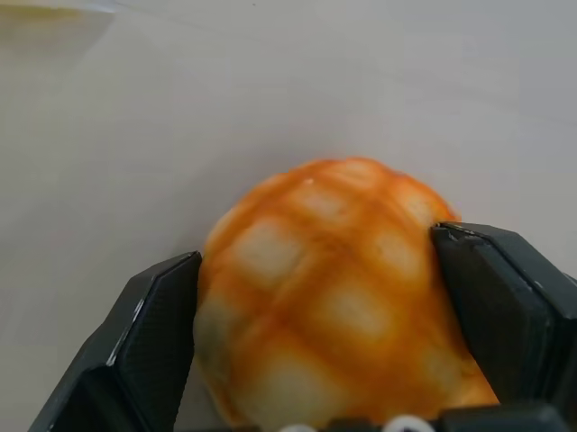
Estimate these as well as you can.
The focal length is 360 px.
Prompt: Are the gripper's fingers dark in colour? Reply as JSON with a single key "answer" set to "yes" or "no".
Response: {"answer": "yes"}

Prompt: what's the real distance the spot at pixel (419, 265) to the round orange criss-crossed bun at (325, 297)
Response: They're about 2.6cm apart.

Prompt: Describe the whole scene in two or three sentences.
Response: A round, bun-like item with an orange-brown criss-cross pattern over a paler base sits between two black gripper fingers. The surface behind it is plain and light grey, with a small yellowish patch at the top left corner.

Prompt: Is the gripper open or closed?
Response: The gripper is open, with its fingers spread apart on either side of the item.

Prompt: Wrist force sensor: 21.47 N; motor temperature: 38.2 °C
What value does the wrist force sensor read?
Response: 21.47 N

